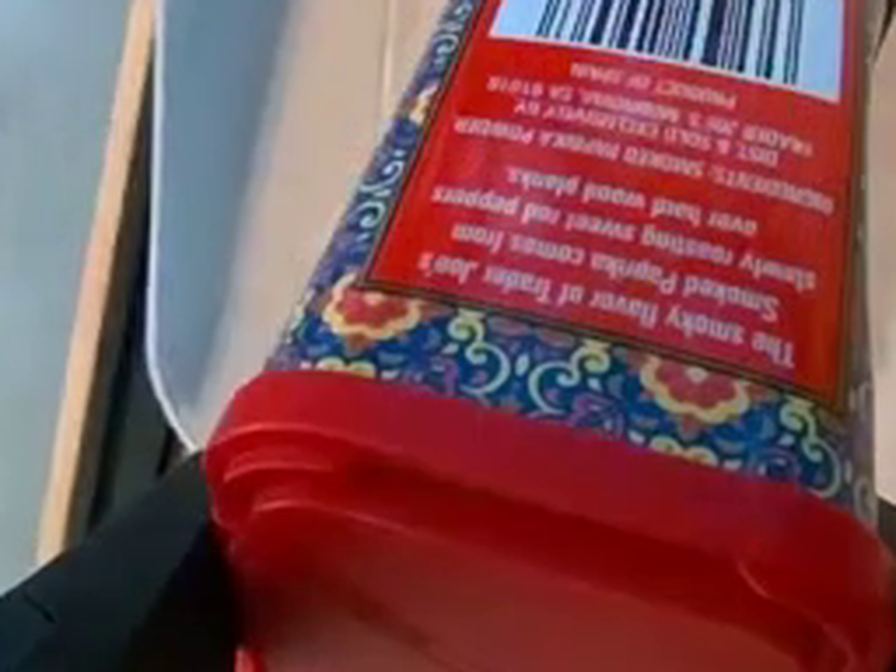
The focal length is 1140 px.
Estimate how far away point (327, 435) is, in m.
0.070
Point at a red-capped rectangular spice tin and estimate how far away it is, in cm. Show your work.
Location: (575, 407)
Endpoints: (264, 369), (866, 369)
Apparent size = 866 - 264 = 602 px
True size ≈ 4.0 cm
Depth = focal length × true size / apparent size = 1140 × 4.0 / 602 = 7.6 cm
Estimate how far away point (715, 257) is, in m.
0.079
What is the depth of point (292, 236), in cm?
26.2
